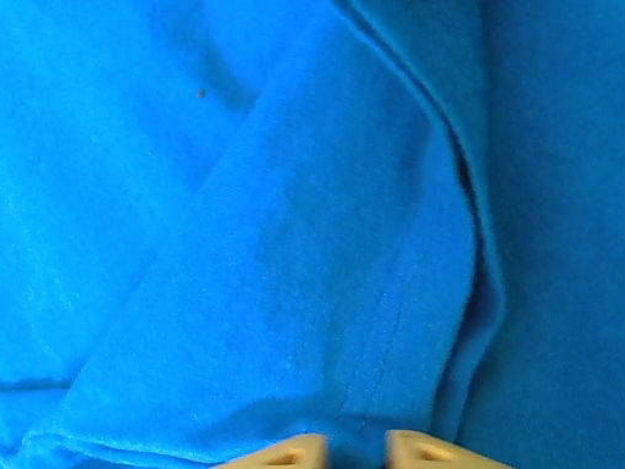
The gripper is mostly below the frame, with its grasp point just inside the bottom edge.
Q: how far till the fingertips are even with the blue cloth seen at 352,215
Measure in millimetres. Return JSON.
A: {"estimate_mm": 31}
